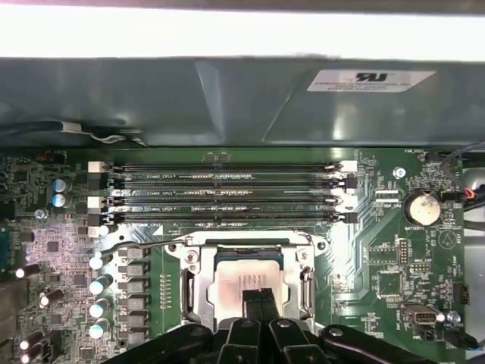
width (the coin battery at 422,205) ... 0.9 inches
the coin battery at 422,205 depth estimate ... 7.5 inches
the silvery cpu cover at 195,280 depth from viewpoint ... 7.2 inches
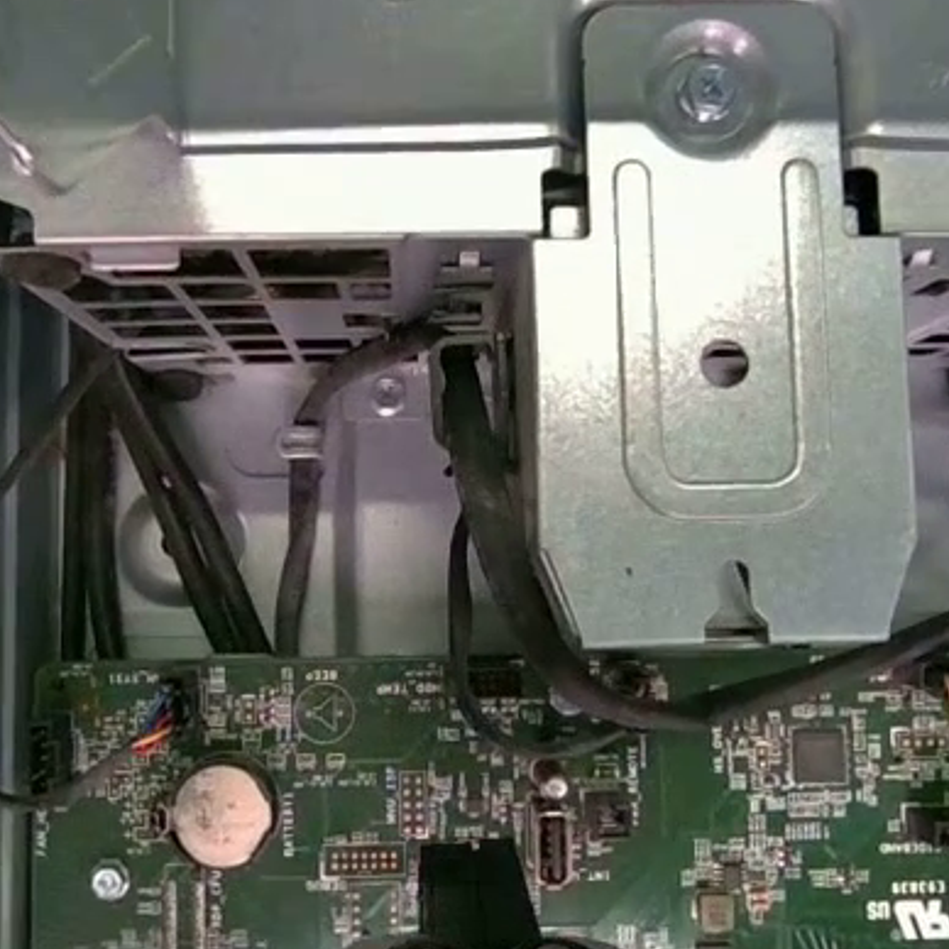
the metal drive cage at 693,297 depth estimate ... 4.9 inches
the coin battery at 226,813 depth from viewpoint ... 7.6 inches
